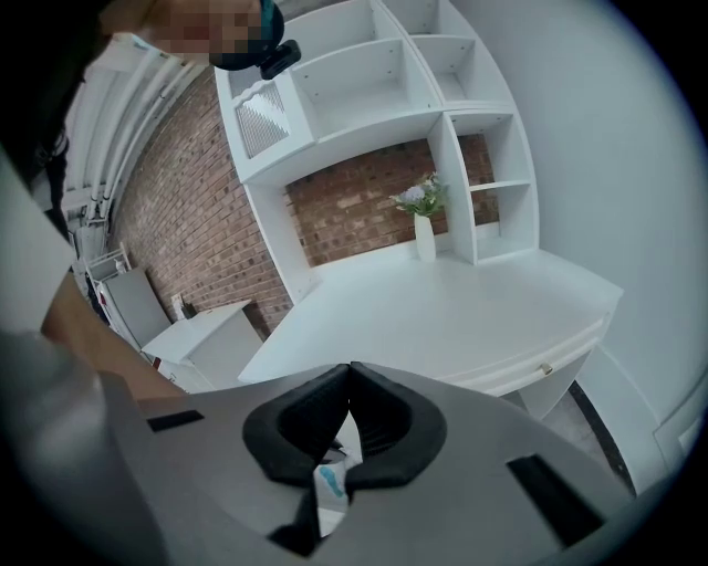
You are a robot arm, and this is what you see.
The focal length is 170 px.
I'm trying to tell which is farther from the camera, the point at <376, 303> or the red brick wall at <355, 199>. Write missing for anything that's not in the picture.
red brick wall at <355, 199>
Let me know the depth of the point at <401, 346>. Give it in cm. Round it. Number only.
31
I want to know how far the point at <199, 278> is from the camera. Give it in cm. Round it. Number only.
108
